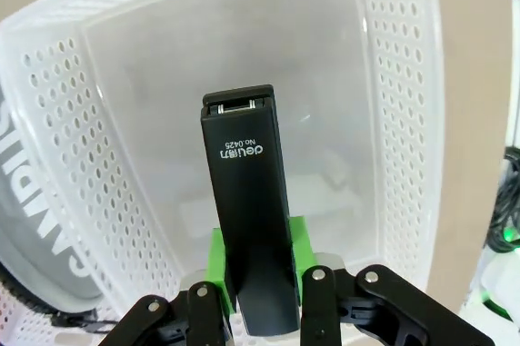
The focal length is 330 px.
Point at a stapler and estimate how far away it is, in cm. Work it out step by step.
Pixel: (245, 199)
Endpoints: (219, 217), (288, 207)
Apparent size = sqrt((288 - 219)^2 + (217 - 207)^2) = 70 px
Real size ≈ 2.9 cm
Distance from the camera = focal length * real size / apparent size = 330 * 2.9 / 70 = 13.7 cm
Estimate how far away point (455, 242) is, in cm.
30.8
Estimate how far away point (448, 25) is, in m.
0.22
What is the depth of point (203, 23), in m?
0.20
